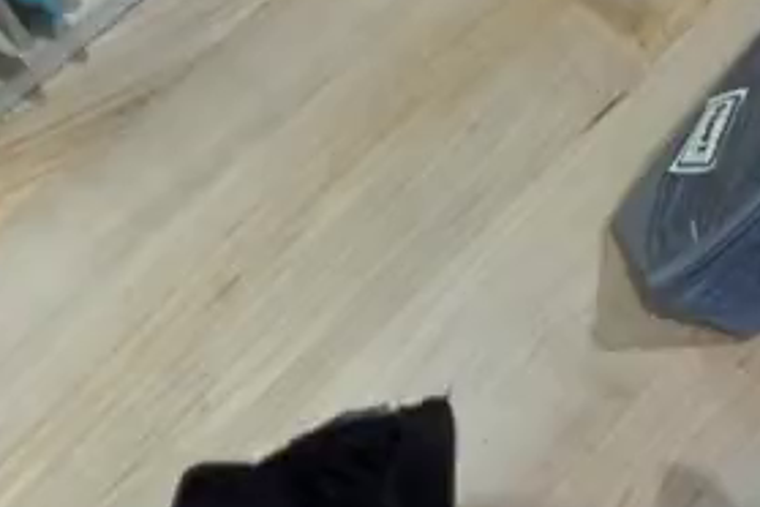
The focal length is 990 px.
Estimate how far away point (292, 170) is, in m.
0.41
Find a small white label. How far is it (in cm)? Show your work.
Location: (698, 154)
Opposite edges: (690, 172), (731, 91)
Size in the image = √((731 - 690)² + (172 - 91)²) = 91 px
Physical size ≈ 3.6 cm
Distance from the camera = focal length · physical size / size in the image = 990 · 3.6 / 91 = 39.2 cm
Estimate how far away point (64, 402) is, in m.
0.37
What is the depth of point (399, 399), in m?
0.38
